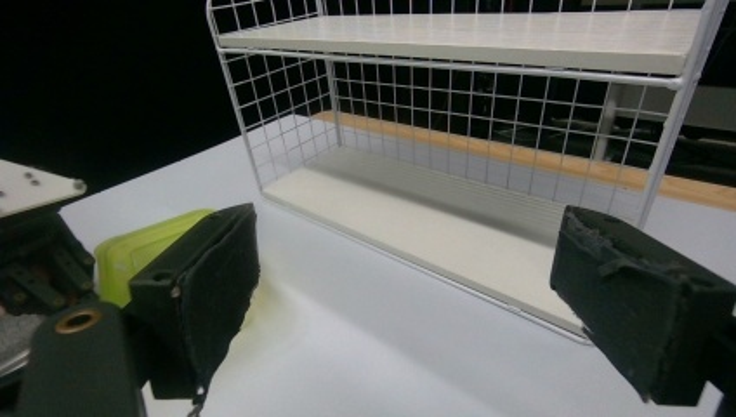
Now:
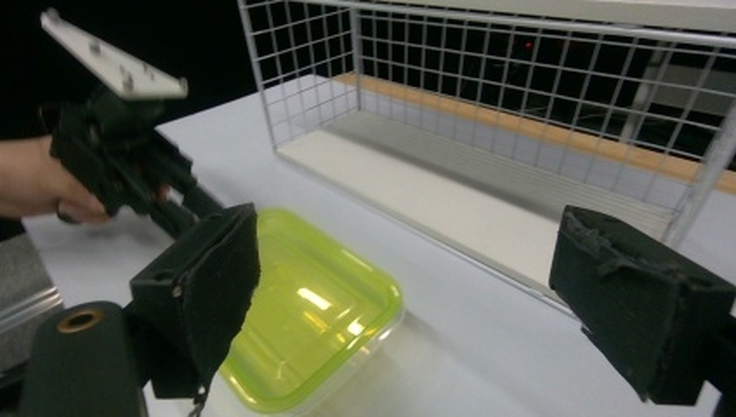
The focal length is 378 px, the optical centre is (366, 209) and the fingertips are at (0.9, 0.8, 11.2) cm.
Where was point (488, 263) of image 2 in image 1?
[469, 284]
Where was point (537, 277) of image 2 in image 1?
[516, 294]
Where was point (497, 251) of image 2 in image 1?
[476, 272]
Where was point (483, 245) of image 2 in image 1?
[463, 268]
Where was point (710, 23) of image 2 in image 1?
[636, 66]
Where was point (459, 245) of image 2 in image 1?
[438, 269]
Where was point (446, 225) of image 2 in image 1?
[427, 250]
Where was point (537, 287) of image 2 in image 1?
[517, 304]
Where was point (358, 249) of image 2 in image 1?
[344, 280]
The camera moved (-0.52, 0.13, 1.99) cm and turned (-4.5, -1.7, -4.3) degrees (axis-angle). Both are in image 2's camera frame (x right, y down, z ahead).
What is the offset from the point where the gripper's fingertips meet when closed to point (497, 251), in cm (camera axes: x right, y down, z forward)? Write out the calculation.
Match in image 1: (476, 272)
Lens distortion: small
Corrected for the turn = (476, 272) rotated by (4.5, 1.7, 4.3) degrees = (483, 251)
Shift in x = 483 - 497 = -14 px
Pixels from centre = 483 - 366 = 117 px
Depth = (focal length * move right - pixels from centre * move ahead) / shift = (378 * (-0.52) - 117 * 1.99) / (-14) = (-196.56 - 232.83) / (-14) = -429.39 / (-14) = 30.7 cm
Right of the camera = (x - centre x) * depth / focal length = (497 - 366) * 30.7 / 378 = 10.6 cm
Down from the camera = (y - centre y) * depth / focal length = (251 - 209) * 30.7 / 378 = 3.4 cm
Offset = (right, down, depth) - fingertips = (10.6, 3.4, 30.7) - (0.9, 0.8, 11.2) = (9.7, 2.6, 19.5) cm
Between the fingers? no
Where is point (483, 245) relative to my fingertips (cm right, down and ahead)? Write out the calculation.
Match in image 1: (463, 268)
Lens distortion: small
Corrected for the turn = (463, 268) rotated by (4.5, 1.7, 4.3) degrees = (470, 246)
Shift in x = 470 - 483 = -13 px
Pixels from centre = 470 - 366 = 104 px
Depth = (focal length * move right - pixels from centre * move ahead) / shift = (378 * (-0.52) - 104 * 1.99) / (-13) = (-196.56 - 206.96) / (-13) = -403.52 / (-13) = 31.0 cm
Right of the camera = (x - centre x) * depth / focal length = (483 - 366) * 31.0 / 378 = 9.6 cm
Down from the camera = (y - centre y) * depth / focal length = (245 - 209) * 31.0 / 378 = 3.0 cm
Offset = (right, down, depth) - fingertips = (9.6, 3.0, 31.0) - (0.9, 0.8, 11.2) = (8.7, 2.2, 19.8) cm
Between the fingers? no
